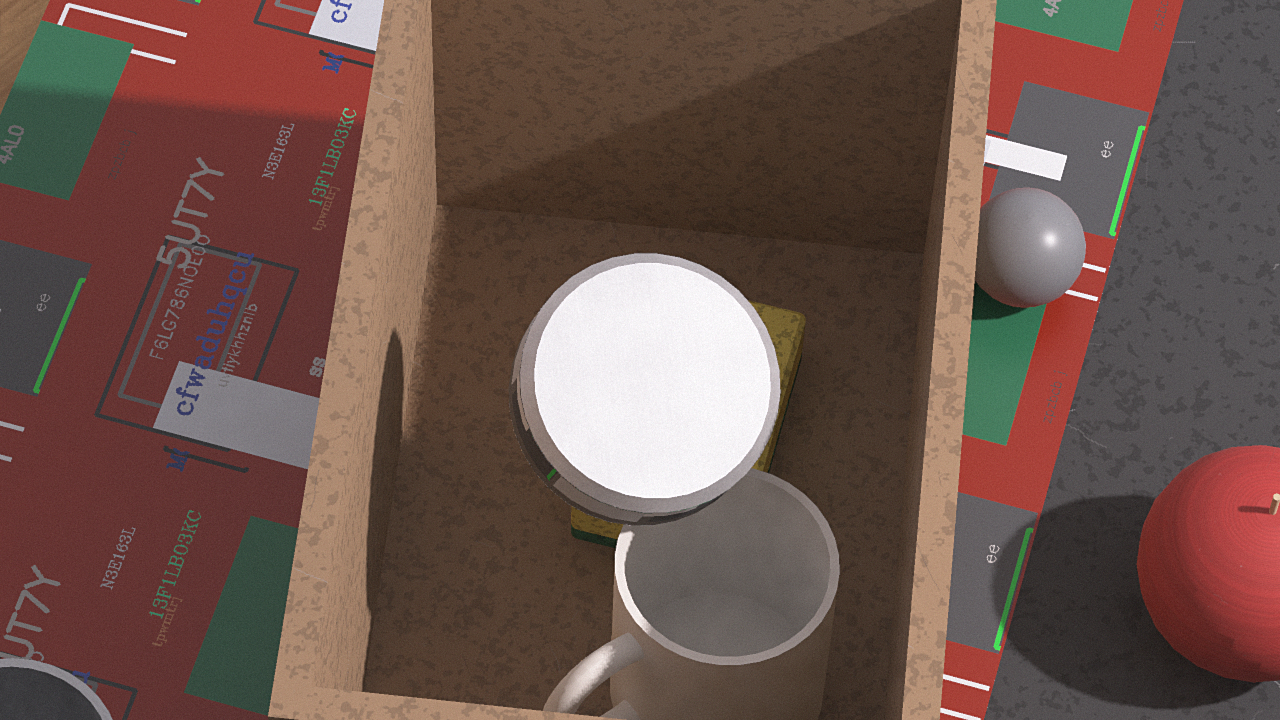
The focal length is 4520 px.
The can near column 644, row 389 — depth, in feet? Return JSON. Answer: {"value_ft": 4.8}
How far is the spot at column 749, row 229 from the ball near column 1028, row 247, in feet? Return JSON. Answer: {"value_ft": 0.3}
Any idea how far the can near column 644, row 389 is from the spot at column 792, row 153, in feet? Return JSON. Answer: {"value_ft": 0.6}
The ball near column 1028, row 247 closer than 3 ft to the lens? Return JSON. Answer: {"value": false}
